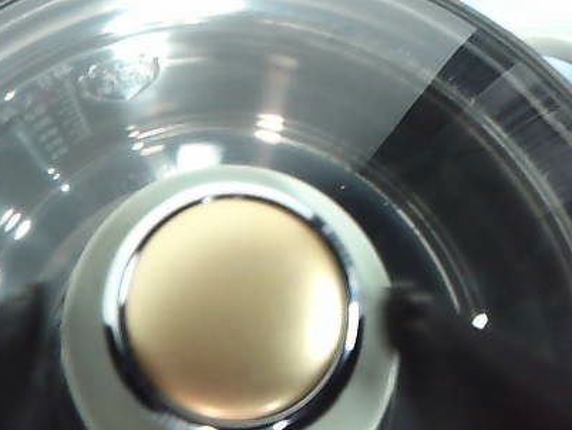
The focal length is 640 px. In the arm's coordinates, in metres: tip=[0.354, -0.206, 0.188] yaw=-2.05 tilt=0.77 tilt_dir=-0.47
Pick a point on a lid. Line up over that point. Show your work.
Lid: at (145, 69)
Where the gripper would land: (218, 301)
Error right in the picture ≈ -0.025 m
Error up in the picture ≈ 0.092 m
Picture right, in the arm's axes = (cos(yaw), sin(yaw)) = (cos(-2.05), sin(-2.05)) = (-0.461, -0.887)
Picture up, in the arm's axes = (-sin(yaw), cos(yaw)) = (0.887, -0.461)
Move = error right * picture right + error up * picture up = -0.025 * (-0.461, -0.887) + 0.092 * (0.887, -0.461) = (0.093, -0.020) m
New position = tip + move = (0.354, -0.206) + (0.093, -0.020) = (0.447, -0.226) m
Distance to move = sqrt(0.093^2 + (-0.020)^2) = 0.095 m
Lined up before moving (within 0.02 m)? 0.095 >= 0.02, so no
